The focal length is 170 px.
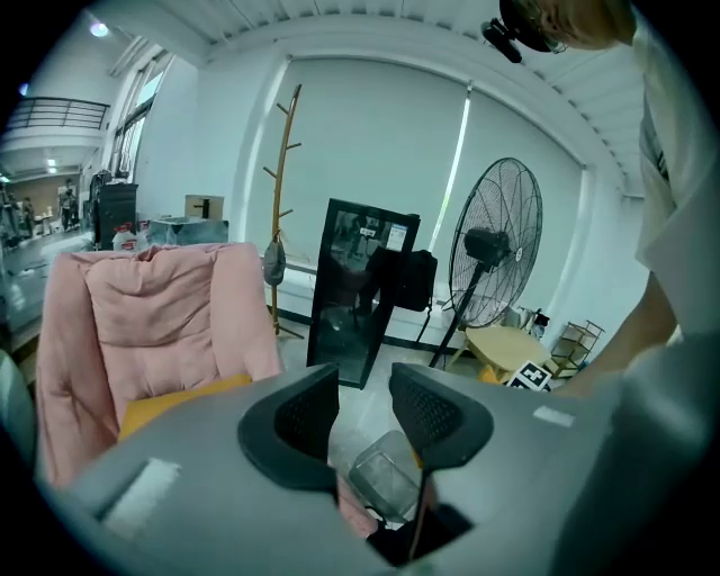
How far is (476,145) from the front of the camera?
1.062 m

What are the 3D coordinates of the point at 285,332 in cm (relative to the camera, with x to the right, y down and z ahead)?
(-63.0, 40.6, 129.7)

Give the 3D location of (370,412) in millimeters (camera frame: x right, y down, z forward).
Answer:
(52, 764, 859)

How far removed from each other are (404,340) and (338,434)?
957 millimetres

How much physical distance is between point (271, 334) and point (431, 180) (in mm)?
1502

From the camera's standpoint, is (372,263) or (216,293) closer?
(216,293)

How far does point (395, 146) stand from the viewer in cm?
112.8

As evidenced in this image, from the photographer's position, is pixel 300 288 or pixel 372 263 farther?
pixel 300 288

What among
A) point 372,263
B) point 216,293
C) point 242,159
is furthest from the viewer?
point 242,159

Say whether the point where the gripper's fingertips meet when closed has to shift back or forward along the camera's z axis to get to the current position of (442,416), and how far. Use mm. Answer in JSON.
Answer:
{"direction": "back", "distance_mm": 55}

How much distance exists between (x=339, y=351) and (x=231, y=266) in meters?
0.707

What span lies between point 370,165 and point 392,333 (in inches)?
55.71

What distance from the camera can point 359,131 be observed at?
1.092 m

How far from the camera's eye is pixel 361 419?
0.809m

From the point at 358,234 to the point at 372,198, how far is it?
76.9 cm

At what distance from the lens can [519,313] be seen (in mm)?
1371

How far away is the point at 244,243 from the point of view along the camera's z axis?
1.389ft

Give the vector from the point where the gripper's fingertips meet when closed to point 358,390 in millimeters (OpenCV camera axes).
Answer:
(-31, 644, 878)

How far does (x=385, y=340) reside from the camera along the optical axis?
1.475 metres

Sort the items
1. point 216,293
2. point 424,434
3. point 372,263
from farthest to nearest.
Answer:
point 372,263 → point 216,293 → point 424,434

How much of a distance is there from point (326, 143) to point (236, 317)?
1.453 m

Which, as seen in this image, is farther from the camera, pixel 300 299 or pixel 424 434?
pixel 300 299

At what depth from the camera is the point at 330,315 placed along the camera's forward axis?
82.1 cm

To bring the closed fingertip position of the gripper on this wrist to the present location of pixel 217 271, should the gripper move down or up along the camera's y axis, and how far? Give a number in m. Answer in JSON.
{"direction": "up", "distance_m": 0.084}

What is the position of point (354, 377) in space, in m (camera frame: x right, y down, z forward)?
(-0.042, 0.583, 0.966)

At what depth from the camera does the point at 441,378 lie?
0.068 m

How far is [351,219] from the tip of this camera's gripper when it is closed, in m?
0.642
